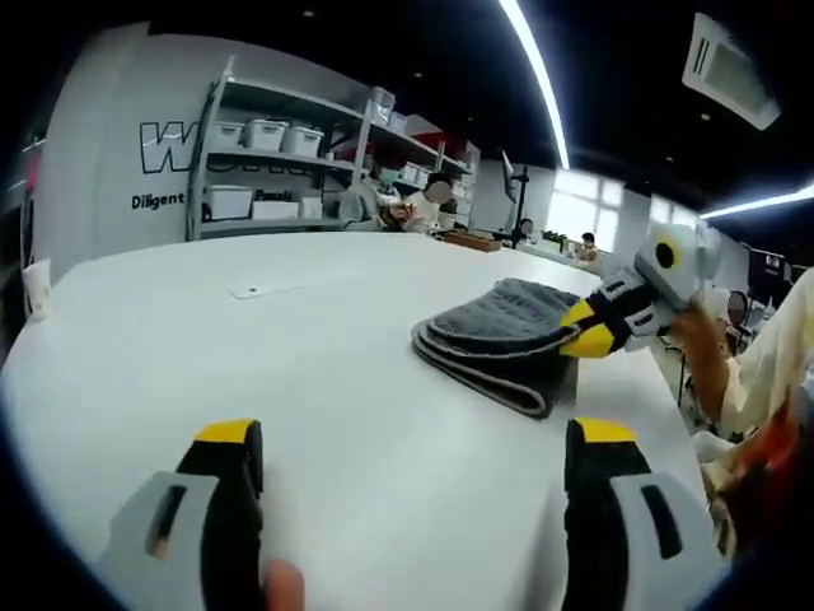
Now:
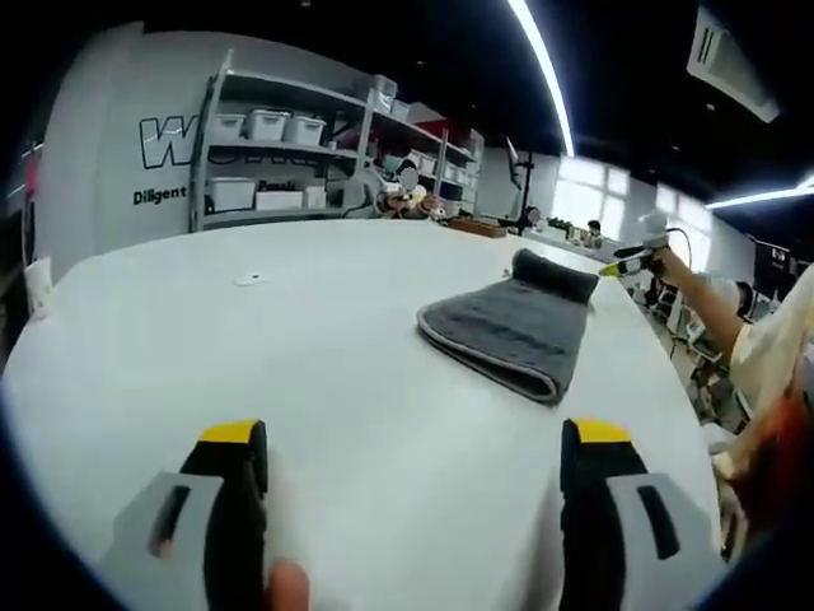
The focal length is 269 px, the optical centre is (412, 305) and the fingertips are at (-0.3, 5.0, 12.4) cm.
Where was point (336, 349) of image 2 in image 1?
[333, 362]
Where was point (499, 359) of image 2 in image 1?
[490, 374]
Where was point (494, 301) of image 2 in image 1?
[487, 316]
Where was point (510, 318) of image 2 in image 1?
[502, 333]
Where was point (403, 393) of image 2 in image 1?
[398, 406]
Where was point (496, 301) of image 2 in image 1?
[489, 316]
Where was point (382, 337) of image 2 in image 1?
[378, 352]
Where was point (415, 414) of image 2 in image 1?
[409, 426]
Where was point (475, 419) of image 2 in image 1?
[469, 432]
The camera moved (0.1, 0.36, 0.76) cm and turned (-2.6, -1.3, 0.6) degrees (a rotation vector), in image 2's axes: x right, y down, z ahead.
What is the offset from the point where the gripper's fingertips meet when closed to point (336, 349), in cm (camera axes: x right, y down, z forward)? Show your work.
Same point in image 1: (333, 362)
Lens distortion: small
Without the rotation = (333, 362) rotated by (2.6, 1.3, -0.6) degrees = (341, 350)
Parallax in x = 341 - 336 = 5 px, too small to triangulate
Depth ~ 21.7 cm
Right of the camera ~ -6.4 cm
Down from the camera ~ 3.6 cm
From the fingertips = (right, down, depth) - fingertips = (-6.4, 3.6, 21.7) - (-0.3, 5.0, 12.4) = (-6.1, -1.4, 9.3) cm
Would the fingertips close on that exact spot? no
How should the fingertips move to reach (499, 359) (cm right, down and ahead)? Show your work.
Same point in image 1: (490, 374)
Lens distortion: small
Without the rotation = (490, 374) rotated by (2.6, 1.3, -0.6) degrees = (496, 361)
Parallax in x = 496 - 499 = -3 px, too small to triangulate
Depth ~ 21.0 cm
Right of the camera ~ 7.1 cm
Down from the camera ~ 4.4 cm
From the fingertips = (right, down, depth) - fingertips = (7.1, 4.4, 21.0) - (-0.3, 5.0, 12.4) = (7.4, -0.6, 8.6) cm
Would the fingertips close on that exact spot? no
